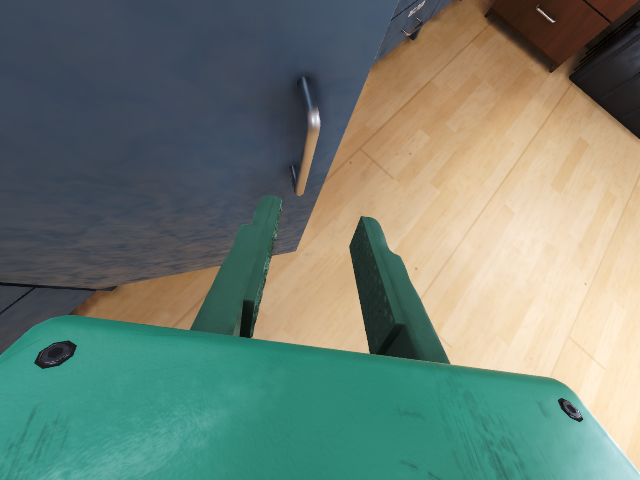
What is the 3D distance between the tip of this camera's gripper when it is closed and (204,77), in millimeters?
107

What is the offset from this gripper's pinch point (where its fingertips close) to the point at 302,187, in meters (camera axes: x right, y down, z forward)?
(-0.016, -0.036, 0.094)

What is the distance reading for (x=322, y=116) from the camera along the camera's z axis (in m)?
0.20

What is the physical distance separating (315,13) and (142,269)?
2.038 feet

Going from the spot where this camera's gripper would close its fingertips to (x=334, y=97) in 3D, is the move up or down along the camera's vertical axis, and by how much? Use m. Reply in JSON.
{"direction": "up", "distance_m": 0.093}

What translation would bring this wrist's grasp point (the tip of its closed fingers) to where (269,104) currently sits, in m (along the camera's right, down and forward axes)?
(-0.035, -0.083, 0.032)

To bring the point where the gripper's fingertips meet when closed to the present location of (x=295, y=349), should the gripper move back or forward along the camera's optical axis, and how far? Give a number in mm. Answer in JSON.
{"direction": "back", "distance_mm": 98}

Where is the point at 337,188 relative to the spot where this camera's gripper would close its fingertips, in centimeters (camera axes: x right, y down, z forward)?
(7.1, -19.0, 83.0)

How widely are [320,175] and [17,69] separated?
0.24m

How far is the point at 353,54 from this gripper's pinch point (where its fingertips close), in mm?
105

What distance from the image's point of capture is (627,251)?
1.17 metres

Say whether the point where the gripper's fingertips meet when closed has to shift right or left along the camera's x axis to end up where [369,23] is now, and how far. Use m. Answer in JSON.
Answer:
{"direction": "right", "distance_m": 0.029}

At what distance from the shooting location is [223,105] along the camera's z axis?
0.17 meters

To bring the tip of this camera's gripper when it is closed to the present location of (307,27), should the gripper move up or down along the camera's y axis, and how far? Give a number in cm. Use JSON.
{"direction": "up", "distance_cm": 10.0}

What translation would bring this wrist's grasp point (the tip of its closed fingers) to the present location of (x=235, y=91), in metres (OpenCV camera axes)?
(-0.054, -0.082, 0.015)

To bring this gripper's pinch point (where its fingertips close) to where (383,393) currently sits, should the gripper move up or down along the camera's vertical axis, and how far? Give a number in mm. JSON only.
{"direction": "down", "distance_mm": 43}

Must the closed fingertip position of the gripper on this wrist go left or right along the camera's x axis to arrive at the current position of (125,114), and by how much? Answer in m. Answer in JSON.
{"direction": "left", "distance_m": 0.125}

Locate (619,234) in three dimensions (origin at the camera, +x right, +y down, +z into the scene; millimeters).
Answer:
(1447, -27, 1182)

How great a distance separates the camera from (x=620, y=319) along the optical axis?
106.3 cm

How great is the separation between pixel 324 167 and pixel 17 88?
22.9cm
